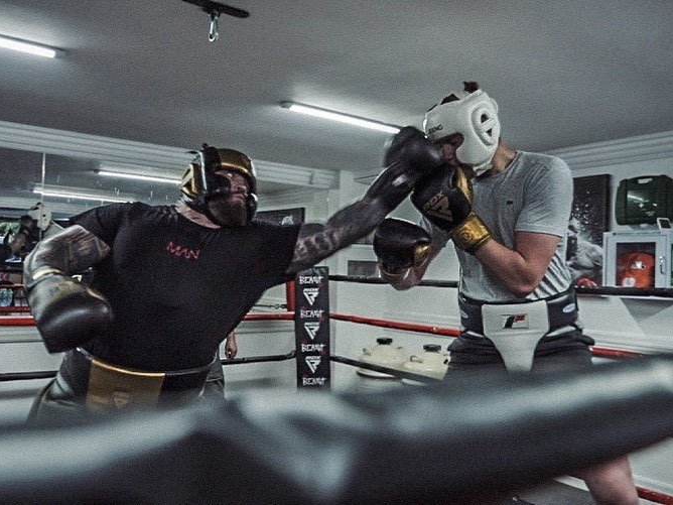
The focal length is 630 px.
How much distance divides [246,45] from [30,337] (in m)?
1.96

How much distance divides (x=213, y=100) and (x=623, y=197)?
333 centimetres

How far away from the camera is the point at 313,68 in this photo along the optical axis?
3802 mm

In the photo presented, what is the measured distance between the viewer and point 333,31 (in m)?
3.24

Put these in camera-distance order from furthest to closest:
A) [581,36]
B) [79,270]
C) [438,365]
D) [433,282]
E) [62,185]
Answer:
[62,185] → [438,365] → [581,36] → [433,282] → [79,270]

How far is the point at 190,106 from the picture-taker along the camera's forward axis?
4.68 m

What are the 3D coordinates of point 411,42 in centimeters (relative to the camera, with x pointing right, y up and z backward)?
(40, 113, -336)

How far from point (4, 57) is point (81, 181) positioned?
2.41m

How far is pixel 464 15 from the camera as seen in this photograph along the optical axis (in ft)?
9.83

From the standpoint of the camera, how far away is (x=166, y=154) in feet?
20.5

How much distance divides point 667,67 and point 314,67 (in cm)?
202

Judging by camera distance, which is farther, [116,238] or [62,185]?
[62,185]

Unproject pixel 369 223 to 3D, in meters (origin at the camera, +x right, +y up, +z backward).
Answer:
(0.09, 0.08, -1.69)

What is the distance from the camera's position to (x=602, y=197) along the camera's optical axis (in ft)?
17.7

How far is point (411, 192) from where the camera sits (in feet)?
5.61

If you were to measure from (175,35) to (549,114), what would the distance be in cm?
272

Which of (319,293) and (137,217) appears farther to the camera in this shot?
(319,293)

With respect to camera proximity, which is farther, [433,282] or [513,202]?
[433,282]

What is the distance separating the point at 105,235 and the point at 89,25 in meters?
2.06

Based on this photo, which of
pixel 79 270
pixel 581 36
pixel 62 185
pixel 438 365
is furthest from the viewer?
pixel 62 185

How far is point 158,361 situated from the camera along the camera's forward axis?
5.09 feet

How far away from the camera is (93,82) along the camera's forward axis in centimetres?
412

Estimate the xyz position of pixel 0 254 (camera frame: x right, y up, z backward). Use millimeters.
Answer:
(-2862, -17, -5303)
